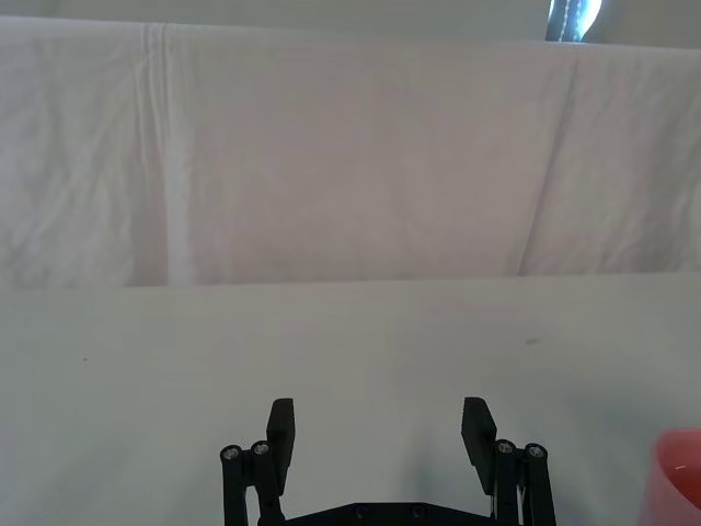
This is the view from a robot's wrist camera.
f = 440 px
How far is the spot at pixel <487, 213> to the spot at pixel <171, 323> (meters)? 0.436
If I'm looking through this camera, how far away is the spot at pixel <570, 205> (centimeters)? 62.6
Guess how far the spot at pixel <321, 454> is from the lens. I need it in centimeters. 32.2
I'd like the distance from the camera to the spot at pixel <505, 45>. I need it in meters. 0.516
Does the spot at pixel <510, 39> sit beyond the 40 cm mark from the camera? yes
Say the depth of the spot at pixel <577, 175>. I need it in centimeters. 60.8
